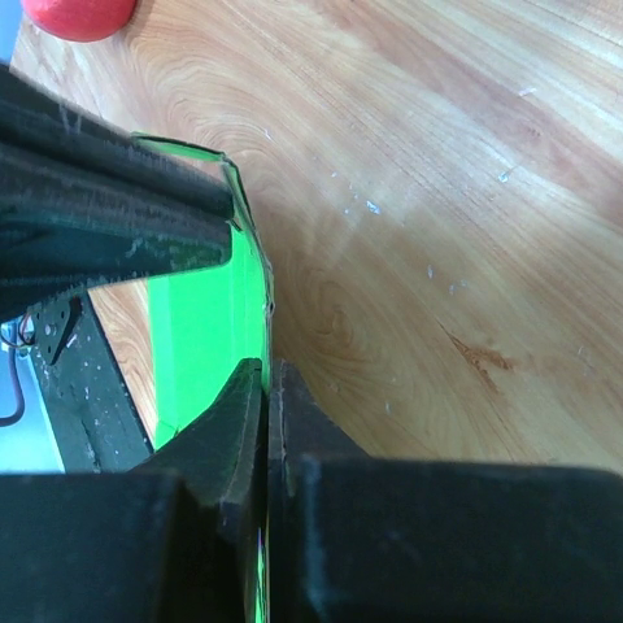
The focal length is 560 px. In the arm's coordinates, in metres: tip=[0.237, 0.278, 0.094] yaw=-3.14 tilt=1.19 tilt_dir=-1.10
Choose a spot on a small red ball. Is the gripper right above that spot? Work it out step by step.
Small red ball: at (77, 25)
Spot straight below the gripper: (242, 375)
Error right in the picture ≈ -0.221 m
Error up in the picture ≈ 0.224 m
Picture right, in the arm's axes = (cos(yaw), sin(yaw)) = (cos(-3.14), sin(-3.14)) = (-1.000, -0.002)
Picture up, in the arm's axes = (-sin(yaw), cos(yaw)) = (0.002, -1.000)
Move = error right × picture right + error up × picture up = -0.221 × (-1.000, -0.002) + 0.224 × (0.002, -1.000) = (0.221, -0.224) m
New position = tip + move = (0.237, 0.278) + (0.221, -0.224) = (0.458, 0.054) m
Length of the move = √(0.221² + (-0.224)²) = 0.315 m
Lined up (within 0.02 m)? 0.315 ≥ 0.02, so no
